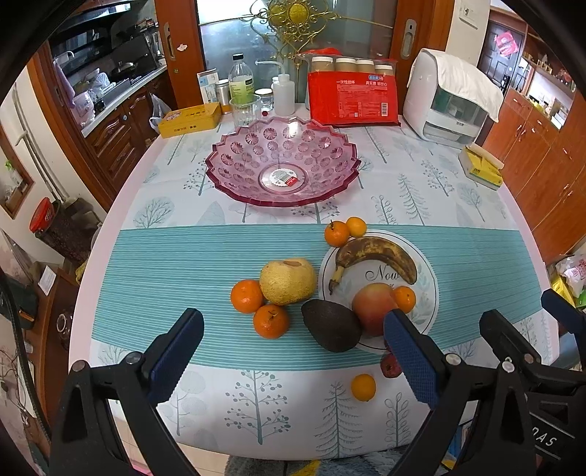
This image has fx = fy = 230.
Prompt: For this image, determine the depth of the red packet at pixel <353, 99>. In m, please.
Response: 0.482

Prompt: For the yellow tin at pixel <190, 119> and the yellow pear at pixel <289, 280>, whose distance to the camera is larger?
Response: yellow tin

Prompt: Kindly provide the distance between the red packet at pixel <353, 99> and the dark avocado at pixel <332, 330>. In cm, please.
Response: 55.4

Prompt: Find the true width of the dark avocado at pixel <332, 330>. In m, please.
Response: 0.056

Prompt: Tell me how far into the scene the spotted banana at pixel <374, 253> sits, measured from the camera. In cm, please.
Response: 32.4

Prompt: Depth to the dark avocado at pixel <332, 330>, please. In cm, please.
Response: 24.2

